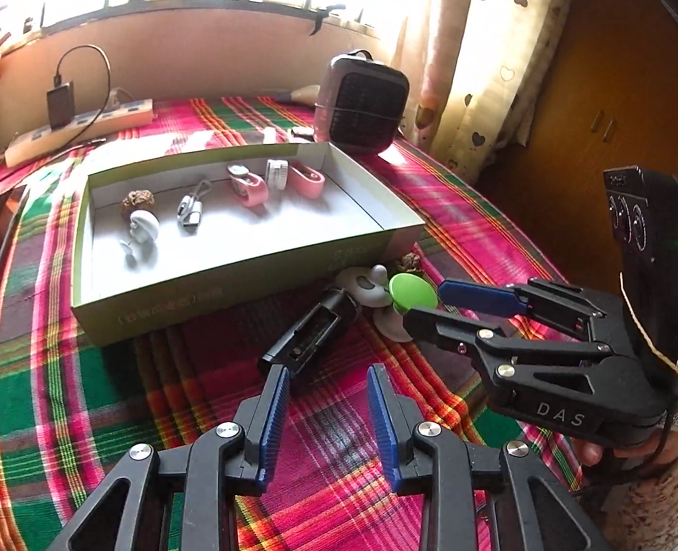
measured depth of pixel (340, 86): 30.3 cm
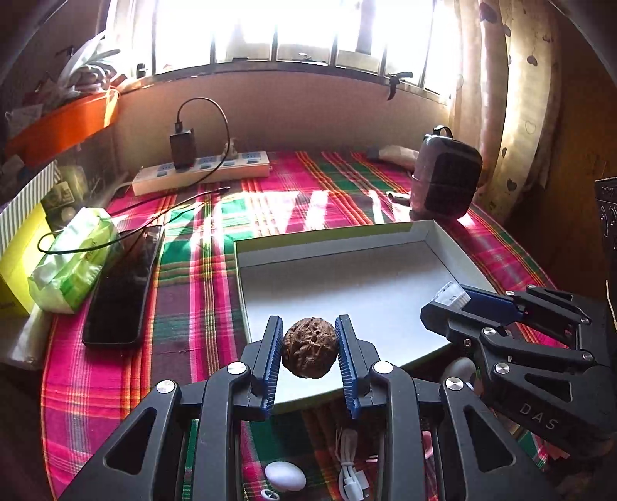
measured depth of pixel (398, 316): 20.6 cm
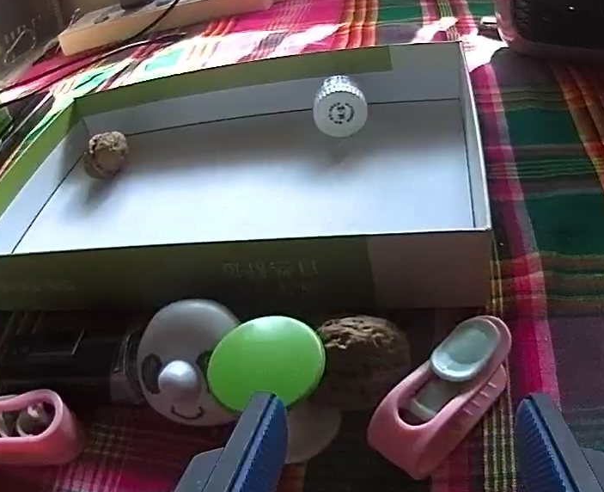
measured depth of pixel (422, 359): 16.4 cm
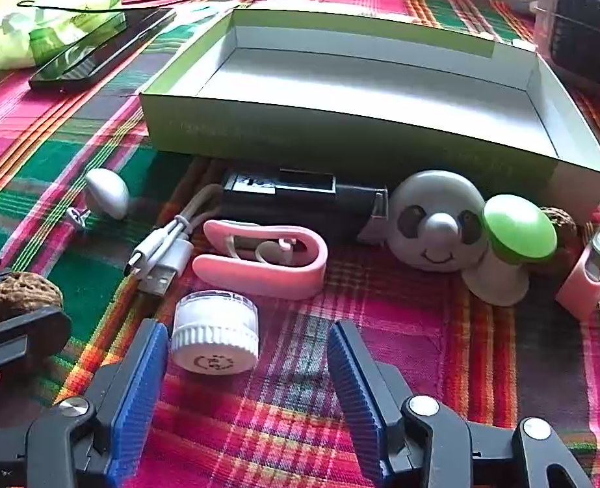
measured depth of pixel (114, 48): 29.5 cm
